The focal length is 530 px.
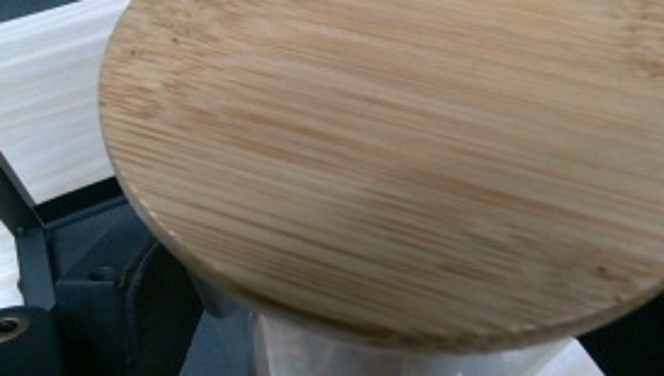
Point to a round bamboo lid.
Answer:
(420, 120)

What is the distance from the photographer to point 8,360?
0.193 feet

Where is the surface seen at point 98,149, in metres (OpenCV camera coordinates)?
(-0.107, -0.018, 0.241)

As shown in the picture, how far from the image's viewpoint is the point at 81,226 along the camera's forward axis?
0.189 metres

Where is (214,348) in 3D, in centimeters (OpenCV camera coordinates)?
(-3.5, 4.8, 15.8)

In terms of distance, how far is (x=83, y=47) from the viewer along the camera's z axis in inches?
11.65

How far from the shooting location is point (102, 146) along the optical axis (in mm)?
242

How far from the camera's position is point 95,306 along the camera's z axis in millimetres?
66

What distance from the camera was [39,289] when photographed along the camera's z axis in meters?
0.172

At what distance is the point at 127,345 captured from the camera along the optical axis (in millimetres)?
67

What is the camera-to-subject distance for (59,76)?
280mm
